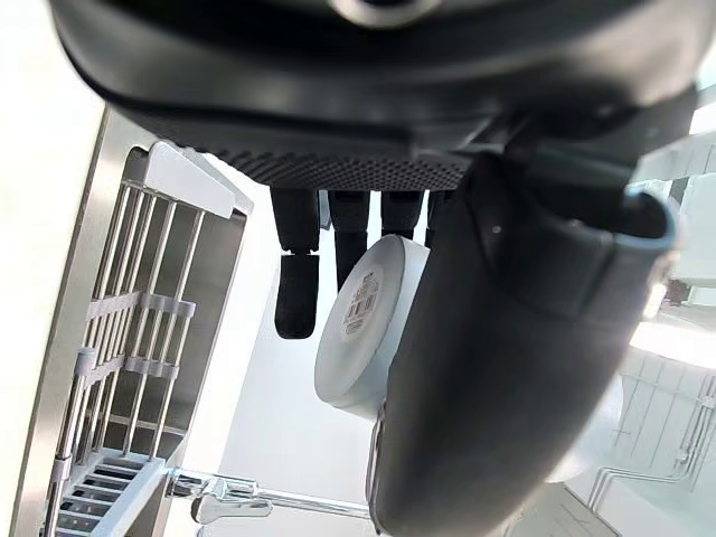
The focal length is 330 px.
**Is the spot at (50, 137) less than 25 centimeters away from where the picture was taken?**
Yes

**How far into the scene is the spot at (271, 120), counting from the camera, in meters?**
0.047

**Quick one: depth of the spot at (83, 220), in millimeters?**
162

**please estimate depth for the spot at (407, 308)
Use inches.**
3.8

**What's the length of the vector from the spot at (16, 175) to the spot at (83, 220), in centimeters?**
4.6

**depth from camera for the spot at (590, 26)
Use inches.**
1.3

